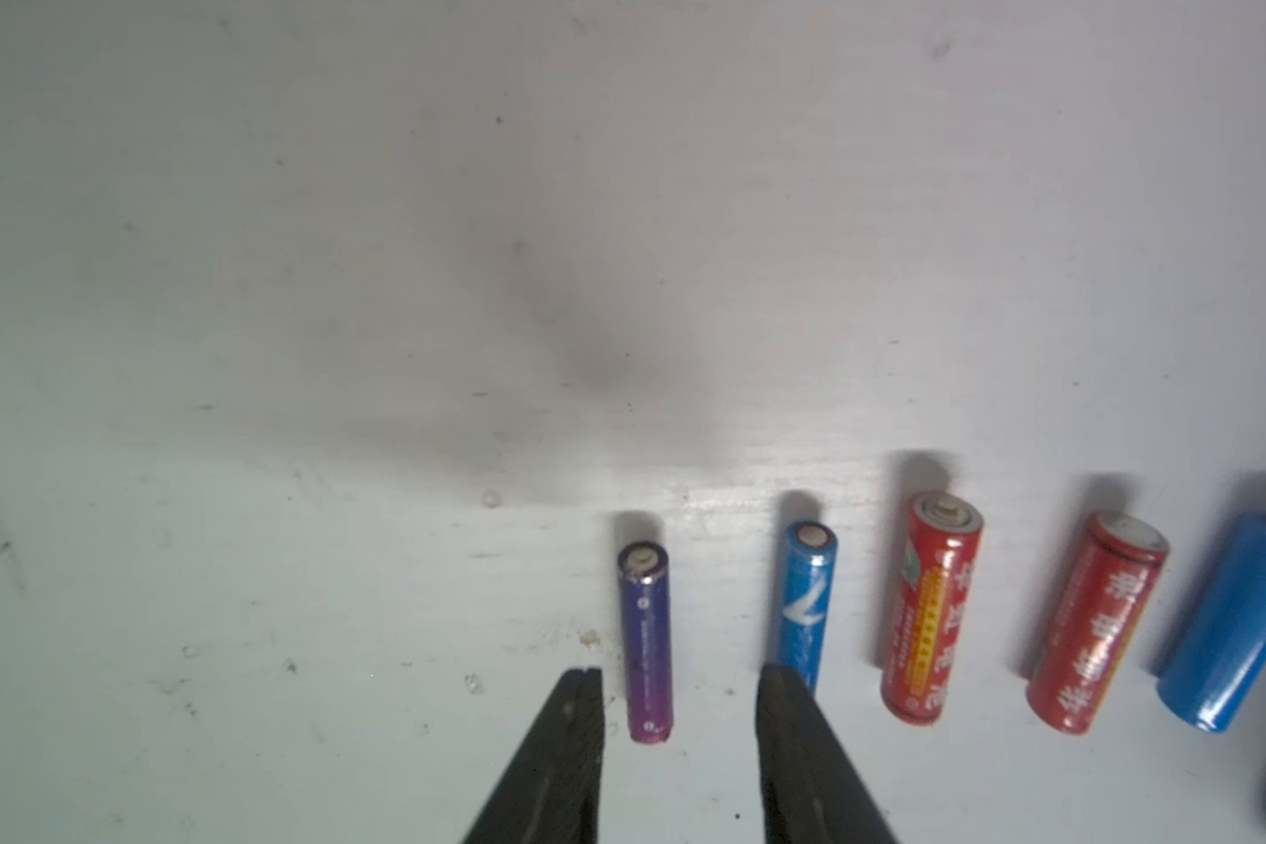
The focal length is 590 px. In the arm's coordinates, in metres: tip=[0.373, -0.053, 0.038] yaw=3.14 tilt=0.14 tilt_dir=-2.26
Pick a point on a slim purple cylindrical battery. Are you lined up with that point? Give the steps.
Slim purple cylindrical battery: at (644, 645)
Going straight down, the gripper lands at: (677, 588)
Error right in the image ≈ -0.007 m
Error up in the image ≈ -0.009 m
Image right, in the arm's axes = (cos(yaw), sin(yaw)) = (cos(3.14), sin(3.14)) = (-1.000, 0.002)
Image up, in the arm's axes = (-sin(yaw), cos(yaw)) = (-0.002, -1.000)
Move = error right × image right + error up × image up = -0.007 × (-1.000, 0.002) + (-0.009) × (-0.002, -1.000) = (0.007, 0.009) m
Target = tip + move = (0.373, -0.053) + (0.007, 0.009) = (0.380, -0.044) m
Length of the move = √(0.007² + 0.009²) = 0.011 m
Lined up (within 0.02 m)? 0.011 < 0.02, so yes
